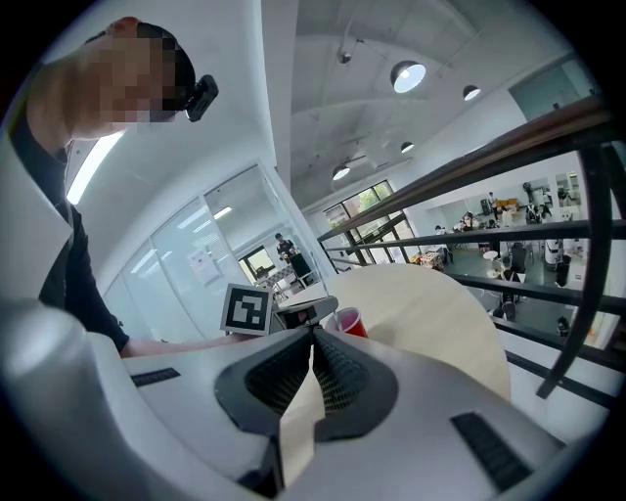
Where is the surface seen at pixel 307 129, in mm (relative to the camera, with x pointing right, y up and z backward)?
(-133, 2820, -2804)

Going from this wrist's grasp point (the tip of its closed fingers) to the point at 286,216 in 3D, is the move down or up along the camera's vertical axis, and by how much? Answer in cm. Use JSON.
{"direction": "up", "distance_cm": 55.7}

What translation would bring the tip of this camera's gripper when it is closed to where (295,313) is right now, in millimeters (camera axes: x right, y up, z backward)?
(-20, -41, -115)

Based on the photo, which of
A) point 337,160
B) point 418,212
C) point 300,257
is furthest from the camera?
point 418,212

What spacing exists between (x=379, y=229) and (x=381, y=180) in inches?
82.69

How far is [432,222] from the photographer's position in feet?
18.229

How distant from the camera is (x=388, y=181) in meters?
5.422

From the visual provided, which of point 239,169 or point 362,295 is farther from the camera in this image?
point 239,169

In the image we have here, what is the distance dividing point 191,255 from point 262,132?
1.907m

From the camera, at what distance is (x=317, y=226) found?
4.881 meters

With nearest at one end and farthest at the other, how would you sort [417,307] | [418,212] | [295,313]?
1. [295,313]
2. [417,307]
3. [418,212]

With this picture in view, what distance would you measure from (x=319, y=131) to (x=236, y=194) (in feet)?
8.569

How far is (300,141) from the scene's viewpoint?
3.070 m

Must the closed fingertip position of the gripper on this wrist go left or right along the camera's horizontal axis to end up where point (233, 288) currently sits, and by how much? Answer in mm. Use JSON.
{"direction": "left", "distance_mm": 104}

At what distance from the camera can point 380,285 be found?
45.5cm

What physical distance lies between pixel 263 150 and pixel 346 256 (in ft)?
12.775

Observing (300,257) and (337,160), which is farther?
(337,160)

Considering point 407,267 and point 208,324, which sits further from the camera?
point 208,324

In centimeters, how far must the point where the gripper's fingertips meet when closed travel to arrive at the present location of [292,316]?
12.3

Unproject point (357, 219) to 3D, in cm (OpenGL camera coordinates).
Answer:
(28.9, 22.1, -94.0)

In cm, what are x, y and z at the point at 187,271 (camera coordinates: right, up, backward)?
(-172.5, -25.0, -166.1)

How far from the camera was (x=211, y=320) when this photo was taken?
1.717m

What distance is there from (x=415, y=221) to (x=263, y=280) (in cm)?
624.1

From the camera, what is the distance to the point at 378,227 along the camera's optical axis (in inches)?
222.35

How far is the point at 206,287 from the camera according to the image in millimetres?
1711

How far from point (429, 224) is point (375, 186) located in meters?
3.017

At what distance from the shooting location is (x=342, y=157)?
15.153ft
